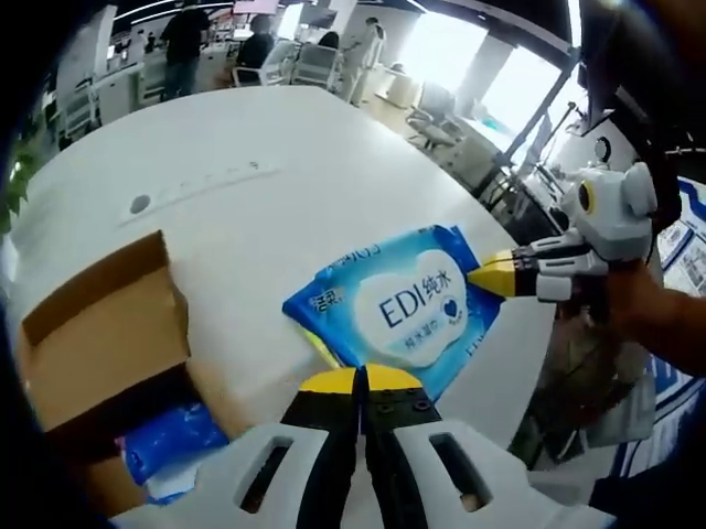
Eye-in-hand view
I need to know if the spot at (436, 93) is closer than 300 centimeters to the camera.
yes

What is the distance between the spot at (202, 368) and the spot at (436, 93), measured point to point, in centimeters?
approx 291.0 centimeters

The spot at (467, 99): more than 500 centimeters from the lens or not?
no

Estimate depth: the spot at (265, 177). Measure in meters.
Its depth is about 0.338 meters.

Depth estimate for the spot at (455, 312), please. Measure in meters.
The spot at (455, 312) sits about 0.170 meters away.

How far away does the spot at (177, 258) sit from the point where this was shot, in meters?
Looks like 0.213 meters.

